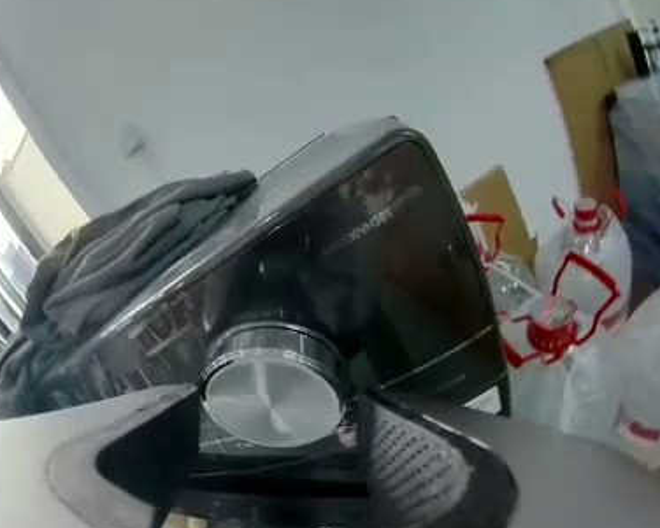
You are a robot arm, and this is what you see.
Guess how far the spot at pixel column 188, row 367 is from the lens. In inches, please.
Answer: 4.6 in
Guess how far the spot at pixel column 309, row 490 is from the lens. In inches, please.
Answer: 6.5 in
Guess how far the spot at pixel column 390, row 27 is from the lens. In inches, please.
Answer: 23.0 in
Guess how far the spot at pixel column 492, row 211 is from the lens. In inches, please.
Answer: 30.0 in
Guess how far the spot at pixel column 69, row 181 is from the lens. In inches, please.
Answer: 26.6 in
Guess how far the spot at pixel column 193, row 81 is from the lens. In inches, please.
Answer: 23.9 in
